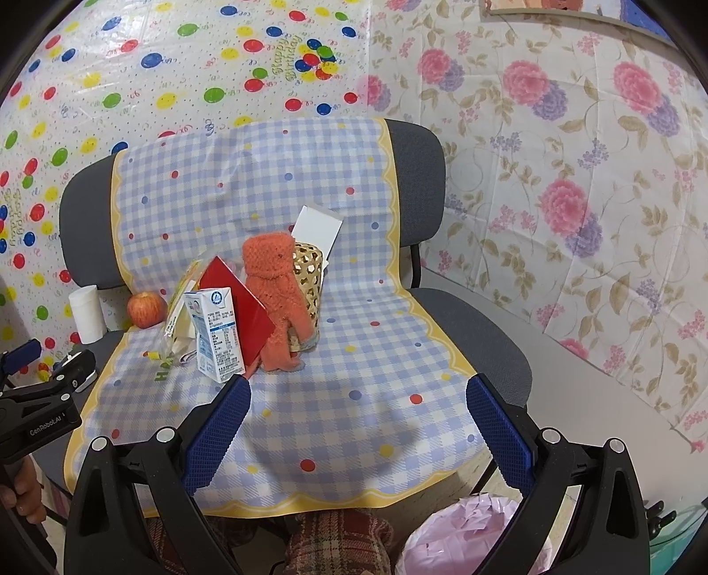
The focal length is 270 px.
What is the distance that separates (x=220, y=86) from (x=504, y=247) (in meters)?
0.773

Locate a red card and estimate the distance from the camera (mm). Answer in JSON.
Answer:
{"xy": [239, 301], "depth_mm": 293}

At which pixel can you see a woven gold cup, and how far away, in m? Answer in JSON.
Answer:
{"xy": [308, 274], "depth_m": 0.337}

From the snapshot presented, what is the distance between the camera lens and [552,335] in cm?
48.4

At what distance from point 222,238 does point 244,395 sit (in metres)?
0.414

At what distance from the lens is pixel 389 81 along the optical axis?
0.605 metres

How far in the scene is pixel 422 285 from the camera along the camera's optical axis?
77.3cm

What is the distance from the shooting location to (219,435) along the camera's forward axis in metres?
0.076

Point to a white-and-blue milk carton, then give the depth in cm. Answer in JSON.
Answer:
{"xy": [216, 336], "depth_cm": 26.1}

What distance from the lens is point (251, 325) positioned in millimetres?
290

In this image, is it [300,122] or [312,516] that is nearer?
[312,516]

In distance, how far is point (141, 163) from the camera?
0.333 m

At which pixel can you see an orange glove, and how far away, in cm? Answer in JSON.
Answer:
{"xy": [277, 292], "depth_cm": 29.0}

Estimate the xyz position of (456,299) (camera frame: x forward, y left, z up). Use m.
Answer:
(0.498, -0.190, 0.005)

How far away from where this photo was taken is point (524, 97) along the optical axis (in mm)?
361

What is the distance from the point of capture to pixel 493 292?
590mm

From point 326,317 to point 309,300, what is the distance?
4.17 inches

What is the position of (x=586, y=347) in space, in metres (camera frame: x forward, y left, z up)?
(0.417, -0.482, -0.097)

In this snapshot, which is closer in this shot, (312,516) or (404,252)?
(312,516)

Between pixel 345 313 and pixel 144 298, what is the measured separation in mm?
383

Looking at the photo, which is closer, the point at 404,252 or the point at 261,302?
the point at 261,302

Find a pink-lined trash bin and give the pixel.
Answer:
(469, 540)
